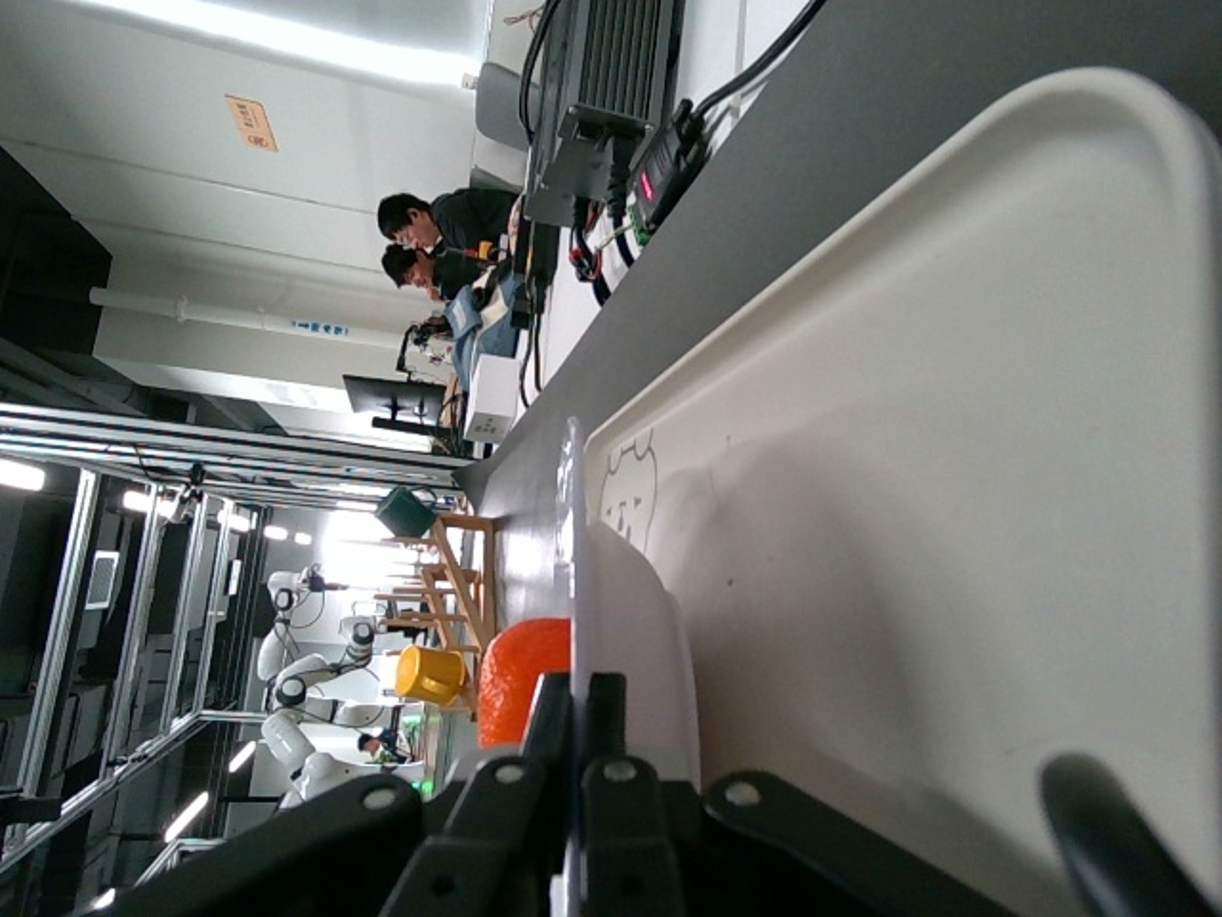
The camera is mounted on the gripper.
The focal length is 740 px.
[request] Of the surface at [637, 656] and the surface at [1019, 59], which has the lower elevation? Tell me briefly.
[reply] The one that's lower is the surface at [1019, 59].
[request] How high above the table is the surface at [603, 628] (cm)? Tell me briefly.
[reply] Measured up from the table, the surface at [603, 628] is at 5.3 centimetres.
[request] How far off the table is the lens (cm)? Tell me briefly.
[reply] The lens's height over the table is 9.7 centimetres.
